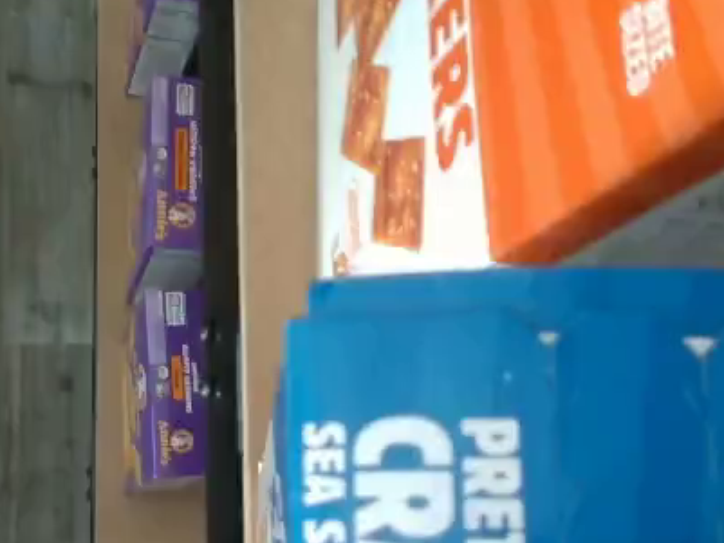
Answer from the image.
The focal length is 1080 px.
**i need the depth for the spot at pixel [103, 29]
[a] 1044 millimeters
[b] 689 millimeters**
a

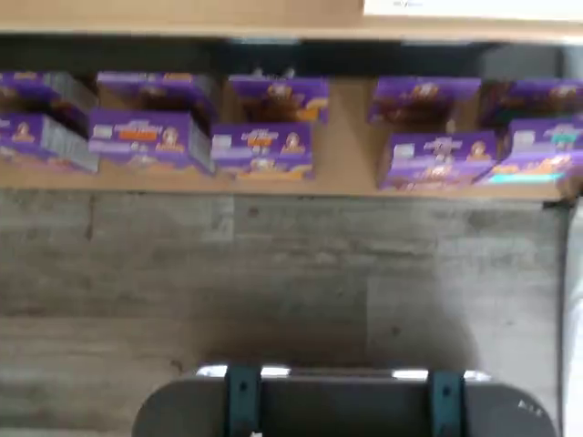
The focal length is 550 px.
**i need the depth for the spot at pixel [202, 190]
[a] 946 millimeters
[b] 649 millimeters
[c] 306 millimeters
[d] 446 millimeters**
a

